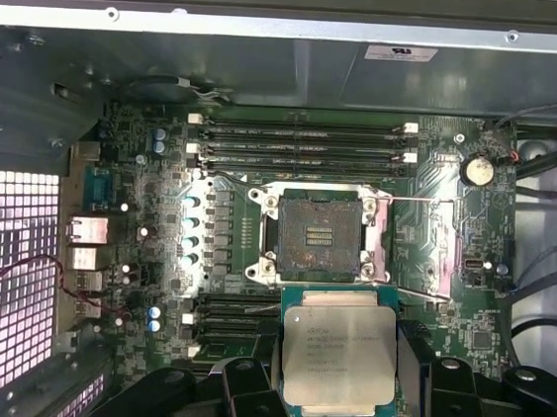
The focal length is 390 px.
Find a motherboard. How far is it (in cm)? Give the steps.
Position in the image: (216, 207)
Edges: (72, 244), (512, 253)
Apparent size = sqrt((512 - 72)^2 + (253 - 244)^2) = 440 px
Real size ≈ 30.4 cm
Depth = focal length * real size / apparent size = 390 * 30.4 / 440 = 26.9 cm
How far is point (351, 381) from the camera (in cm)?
14.5
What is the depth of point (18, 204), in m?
0.209
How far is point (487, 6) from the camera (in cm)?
13.8
